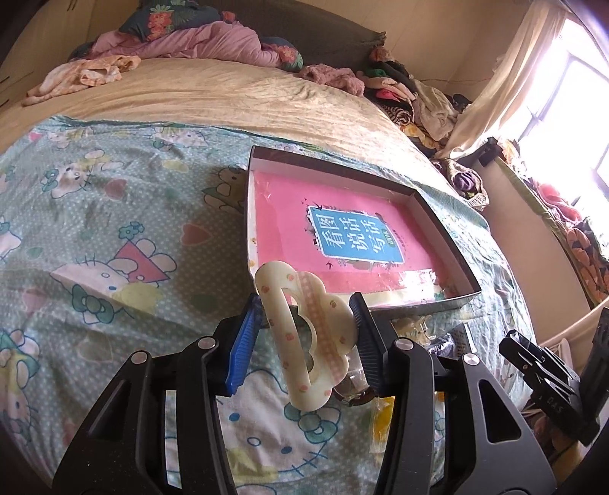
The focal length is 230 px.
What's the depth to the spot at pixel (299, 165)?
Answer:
31.7 centimeters
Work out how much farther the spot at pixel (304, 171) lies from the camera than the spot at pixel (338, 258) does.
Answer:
7.8 centimeters
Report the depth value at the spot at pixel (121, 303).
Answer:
12.5 centimeters
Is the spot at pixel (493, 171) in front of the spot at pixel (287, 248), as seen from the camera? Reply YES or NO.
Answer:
NO
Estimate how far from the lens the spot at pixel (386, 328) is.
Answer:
8.2 centimeters
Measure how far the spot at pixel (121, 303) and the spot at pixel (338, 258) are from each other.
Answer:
20.6 centimeters
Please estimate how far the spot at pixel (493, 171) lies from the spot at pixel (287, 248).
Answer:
202.0 centimeters
